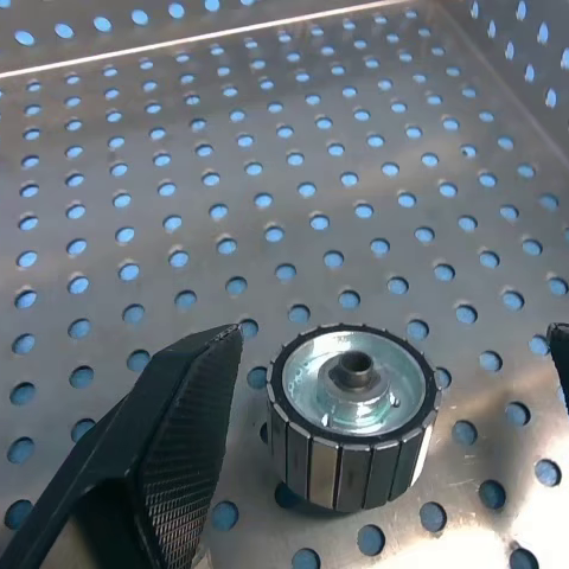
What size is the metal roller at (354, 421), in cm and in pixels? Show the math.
True size ≈ 3.8 cm
Edges: (354, 326), (354, 510)
Apparent size = 510 - 326 = 184 px
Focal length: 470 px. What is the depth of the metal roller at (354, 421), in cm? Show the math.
Distance = focal length · true size / apparent size = 470 · 3.8 / 184 = 9.7 cm
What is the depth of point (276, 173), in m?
0.167
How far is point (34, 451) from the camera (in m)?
0.113
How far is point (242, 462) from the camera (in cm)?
11.2
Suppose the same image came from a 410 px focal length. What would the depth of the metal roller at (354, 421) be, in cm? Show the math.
Distance = focal length · true size / apparent size = 410 · 3.8 / 184 = 8.5 cm
